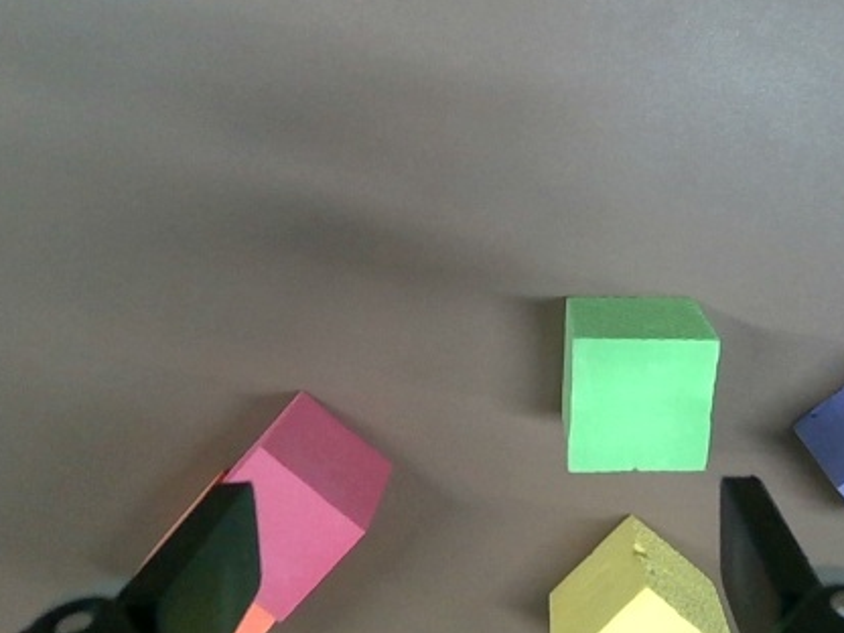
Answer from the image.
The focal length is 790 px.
Operator: Give me the width of the green block at (640, 352), please. A rough figure will do.
Robot: Probably around 6 centimetres.
Operator: Depth reading at the yellow matte foam cube? A rough figure will do.
Robot: I'd say 34 centimetres.
